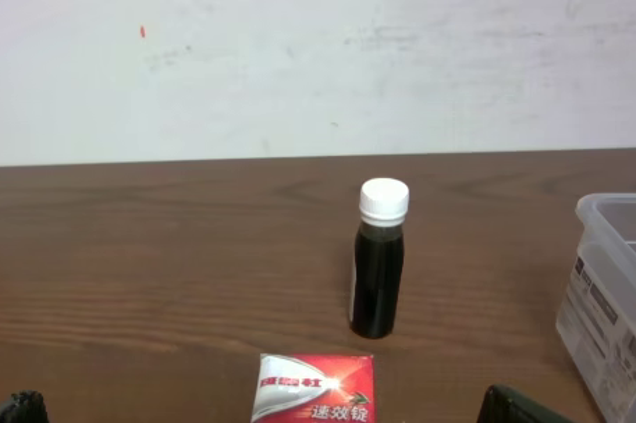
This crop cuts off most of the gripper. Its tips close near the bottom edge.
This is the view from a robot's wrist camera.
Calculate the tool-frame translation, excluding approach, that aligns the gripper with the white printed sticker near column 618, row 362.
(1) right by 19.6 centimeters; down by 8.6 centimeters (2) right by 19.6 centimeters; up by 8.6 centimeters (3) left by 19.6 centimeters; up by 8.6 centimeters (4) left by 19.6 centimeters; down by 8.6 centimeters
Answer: (1)
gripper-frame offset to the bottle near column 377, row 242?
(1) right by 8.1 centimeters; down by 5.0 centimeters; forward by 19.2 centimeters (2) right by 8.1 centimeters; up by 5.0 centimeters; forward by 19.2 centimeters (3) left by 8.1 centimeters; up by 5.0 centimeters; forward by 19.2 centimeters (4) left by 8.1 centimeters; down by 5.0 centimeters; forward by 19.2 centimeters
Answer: (1)
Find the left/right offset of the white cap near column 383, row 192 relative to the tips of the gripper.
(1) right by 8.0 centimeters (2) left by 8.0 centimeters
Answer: (1)
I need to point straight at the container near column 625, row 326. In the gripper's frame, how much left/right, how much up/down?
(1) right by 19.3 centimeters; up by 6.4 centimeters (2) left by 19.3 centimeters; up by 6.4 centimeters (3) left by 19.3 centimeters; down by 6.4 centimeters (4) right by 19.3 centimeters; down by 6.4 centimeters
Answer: (4)
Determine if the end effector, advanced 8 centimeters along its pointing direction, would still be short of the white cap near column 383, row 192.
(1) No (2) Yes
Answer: (2)
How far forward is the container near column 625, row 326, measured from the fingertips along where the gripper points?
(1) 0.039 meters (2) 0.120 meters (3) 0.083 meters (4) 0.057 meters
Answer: (2)
